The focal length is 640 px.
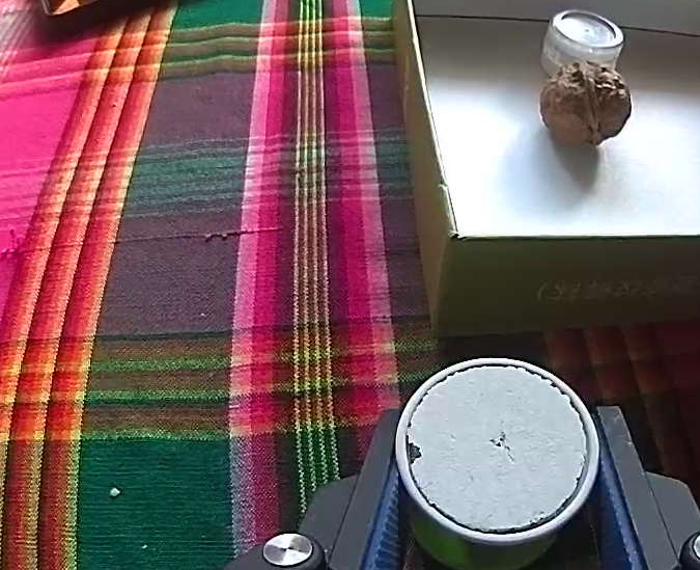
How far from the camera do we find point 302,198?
0.18 meters

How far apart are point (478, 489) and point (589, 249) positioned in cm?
5.6

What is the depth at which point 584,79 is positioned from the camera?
0.565 feet

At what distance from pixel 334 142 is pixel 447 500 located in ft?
0.41

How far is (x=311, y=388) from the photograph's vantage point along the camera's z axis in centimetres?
14.5

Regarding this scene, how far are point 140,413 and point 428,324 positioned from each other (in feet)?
0.24

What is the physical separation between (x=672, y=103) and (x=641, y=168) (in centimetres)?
4.4

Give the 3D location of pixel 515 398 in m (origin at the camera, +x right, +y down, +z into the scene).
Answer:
(0.028, 0.020, 0.106)

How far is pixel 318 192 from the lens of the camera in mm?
180

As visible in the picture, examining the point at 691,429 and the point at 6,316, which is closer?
the point at 691,429

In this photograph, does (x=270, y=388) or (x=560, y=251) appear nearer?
(x=560, y=251)

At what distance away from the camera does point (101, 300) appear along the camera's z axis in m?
0.16

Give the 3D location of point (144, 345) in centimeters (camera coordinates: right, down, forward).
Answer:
(-5.1, 1.5, 15.3)

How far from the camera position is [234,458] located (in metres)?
0.14

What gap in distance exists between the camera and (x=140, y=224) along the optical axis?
17.5 cm

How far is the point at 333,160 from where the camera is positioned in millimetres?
187

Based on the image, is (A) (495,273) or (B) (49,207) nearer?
(A) (495,273)
